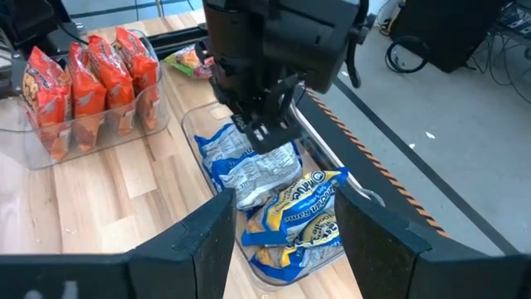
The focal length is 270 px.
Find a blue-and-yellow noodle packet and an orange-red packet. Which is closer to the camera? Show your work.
Blue-and-yellow noodle packet: at (275, 224), depth ≈ 31.6 cm
Orange-red packet: at (141, 63), depth ≈ 42.4 cm
Depths: 31.6 < 42.4
Answer: blue-and-yellow noodle packet
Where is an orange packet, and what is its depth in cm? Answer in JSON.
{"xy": [109, 69], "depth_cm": 41.2}
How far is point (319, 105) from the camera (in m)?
1.714
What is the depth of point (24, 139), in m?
0.378
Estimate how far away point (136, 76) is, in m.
0.427
